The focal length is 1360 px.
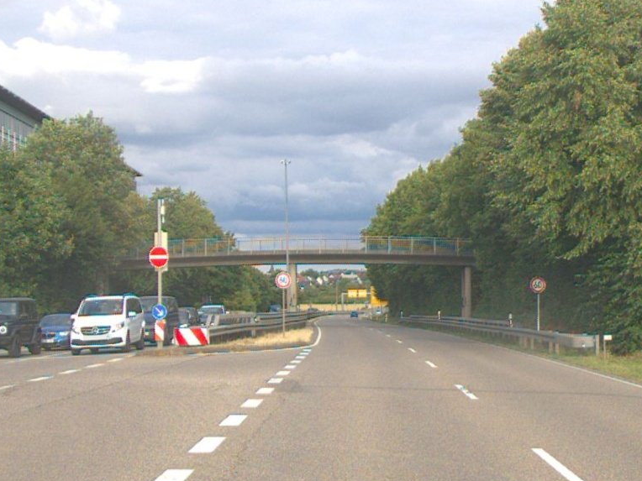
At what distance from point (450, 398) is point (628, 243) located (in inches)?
987

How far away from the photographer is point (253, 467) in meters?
12.9

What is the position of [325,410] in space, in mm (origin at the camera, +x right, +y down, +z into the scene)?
(71, 2372, 19882)

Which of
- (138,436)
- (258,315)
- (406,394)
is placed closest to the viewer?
(138,436)

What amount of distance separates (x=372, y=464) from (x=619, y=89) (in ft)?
110

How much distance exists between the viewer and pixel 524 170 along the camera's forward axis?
151ft

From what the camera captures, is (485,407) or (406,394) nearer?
(485,407)

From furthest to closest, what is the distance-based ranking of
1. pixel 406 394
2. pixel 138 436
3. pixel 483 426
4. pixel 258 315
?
1. pixel 258 315
2. pixel 406 394
3. pixel 483 426
4. pixel 138 436

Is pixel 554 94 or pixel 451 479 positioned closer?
pixel 451 479

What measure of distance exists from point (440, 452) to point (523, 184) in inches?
1288

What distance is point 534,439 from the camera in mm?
15682

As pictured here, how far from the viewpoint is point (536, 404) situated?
2115 cm

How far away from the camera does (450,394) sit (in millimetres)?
23481

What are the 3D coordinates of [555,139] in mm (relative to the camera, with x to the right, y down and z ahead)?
(7940, -3262, 45822)

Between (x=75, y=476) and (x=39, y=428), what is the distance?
16.4ft

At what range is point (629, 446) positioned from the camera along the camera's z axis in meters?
15.0

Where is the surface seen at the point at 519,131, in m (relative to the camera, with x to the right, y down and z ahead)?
(6.85, -3.60, 46.65)

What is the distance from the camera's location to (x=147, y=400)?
22.0 meters

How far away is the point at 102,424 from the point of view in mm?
17546

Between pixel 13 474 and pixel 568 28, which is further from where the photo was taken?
pixel 568 28

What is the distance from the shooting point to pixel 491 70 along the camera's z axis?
177ft

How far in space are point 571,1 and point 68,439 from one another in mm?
35938

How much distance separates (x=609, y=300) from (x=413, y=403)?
27.4m
